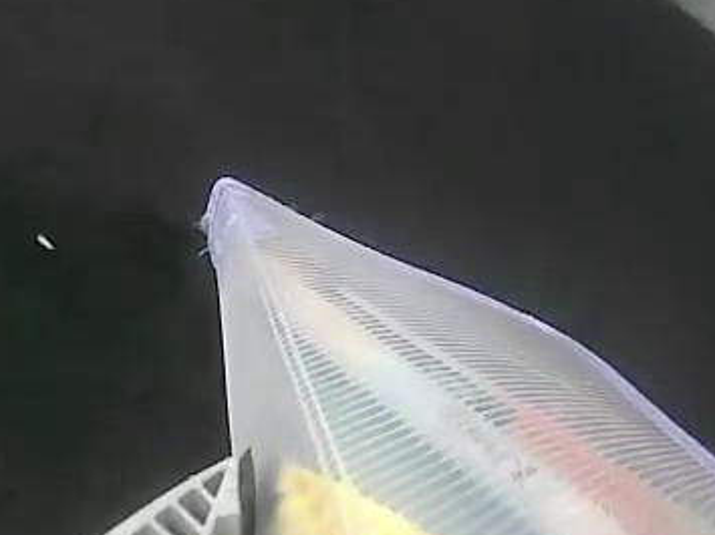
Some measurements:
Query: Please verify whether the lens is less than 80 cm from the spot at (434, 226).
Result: Yes
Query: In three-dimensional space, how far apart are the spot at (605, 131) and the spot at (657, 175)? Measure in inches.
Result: 1.0 in
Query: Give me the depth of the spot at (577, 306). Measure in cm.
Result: 33.0 cm
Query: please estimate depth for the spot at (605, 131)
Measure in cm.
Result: 36.0 cm
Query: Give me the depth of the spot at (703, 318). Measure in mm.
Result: 342 mm
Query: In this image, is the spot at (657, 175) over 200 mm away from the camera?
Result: Yes
